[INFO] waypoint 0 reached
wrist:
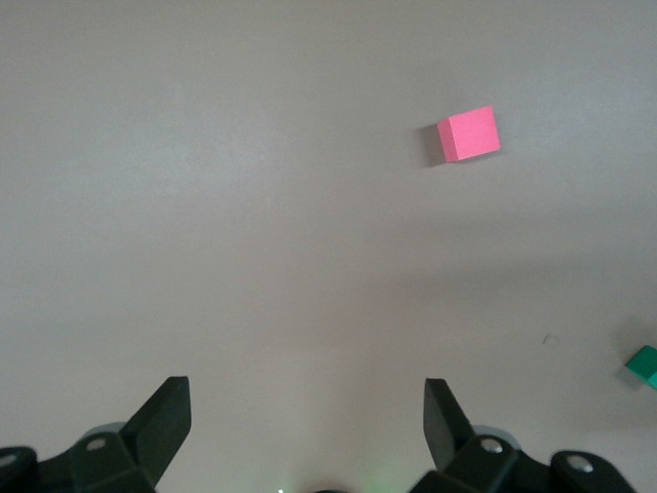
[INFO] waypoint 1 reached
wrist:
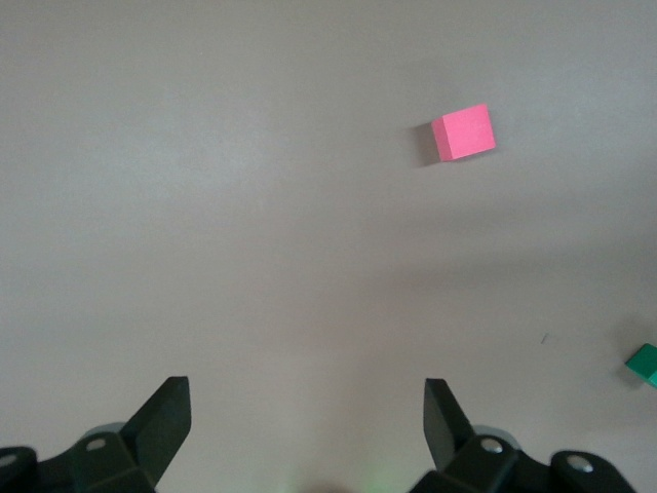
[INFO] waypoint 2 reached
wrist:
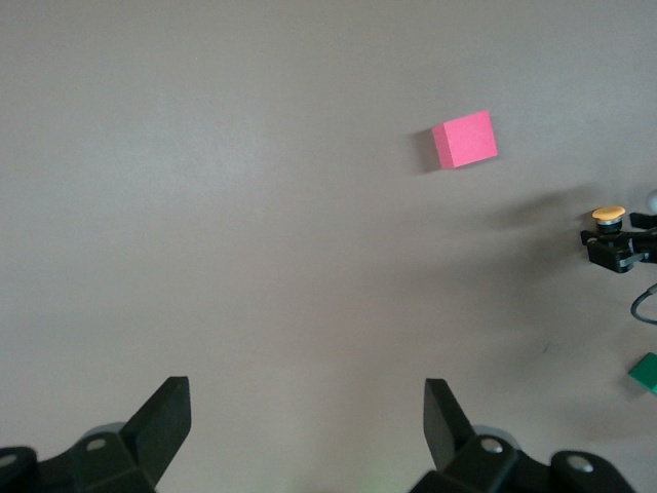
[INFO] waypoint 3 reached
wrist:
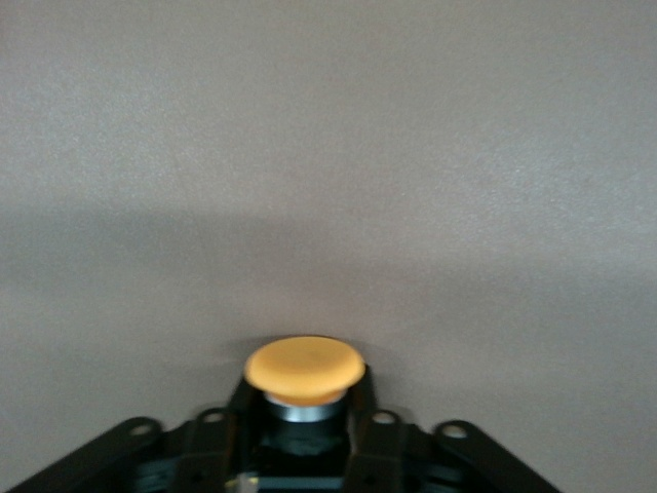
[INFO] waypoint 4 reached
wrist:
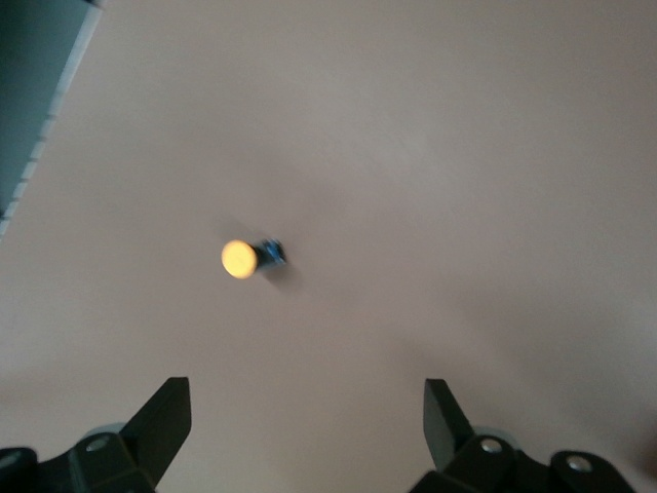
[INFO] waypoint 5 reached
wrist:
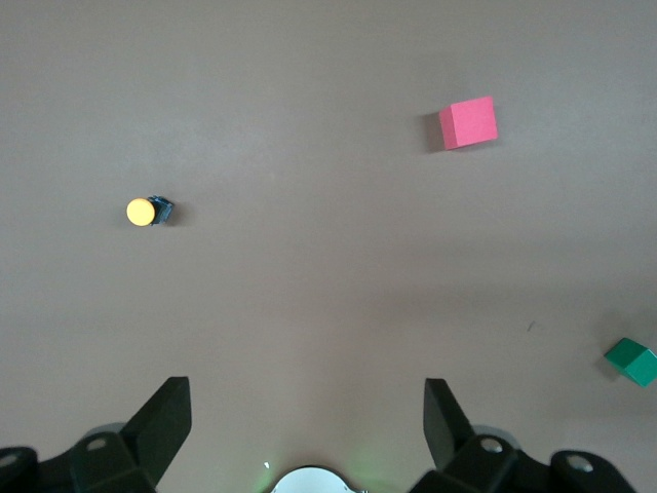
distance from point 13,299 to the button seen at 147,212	31.5cm
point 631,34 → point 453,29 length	26.9cm
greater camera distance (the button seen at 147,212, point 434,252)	point 434,252
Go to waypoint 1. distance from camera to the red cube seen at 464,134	51.9cm
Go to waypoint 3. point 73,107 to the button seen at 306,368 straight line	12.9cm
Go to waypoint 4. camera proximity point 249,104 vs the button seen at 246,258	the button seen at 246,258
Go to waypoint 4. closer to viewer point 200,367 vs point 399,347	point 399,347
